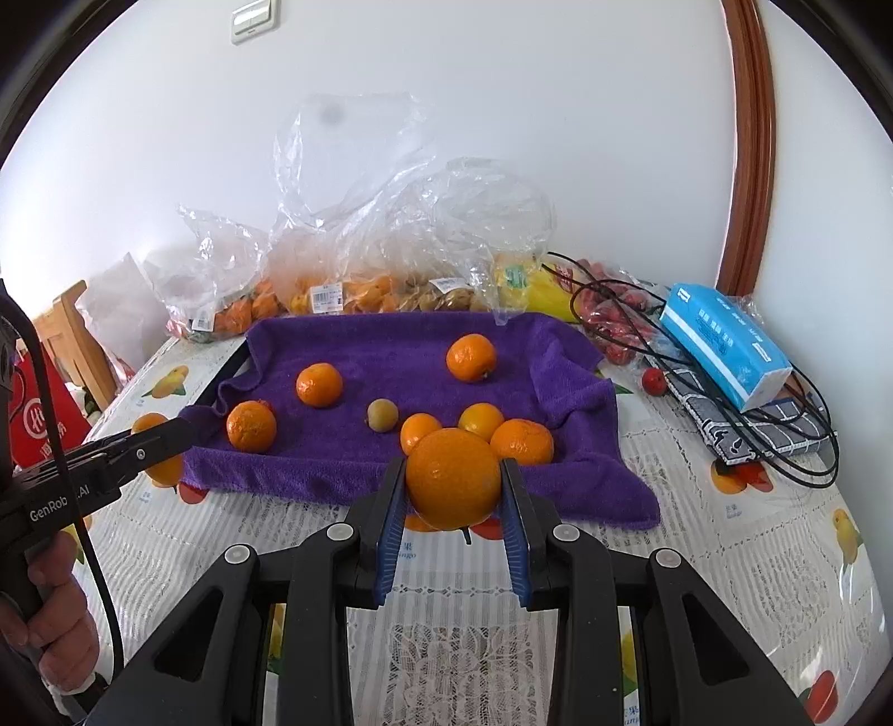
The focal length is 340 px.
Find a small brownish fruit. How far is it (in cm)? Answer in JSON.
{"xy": [383, 414], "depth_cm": 25.9}
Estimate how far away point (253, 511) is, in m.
0.208
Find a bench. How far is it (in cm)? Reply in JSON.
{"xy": [697, 536], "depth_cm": 17.7}
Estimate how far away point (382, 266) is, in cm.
39.1
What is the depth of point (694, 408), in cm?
25.7
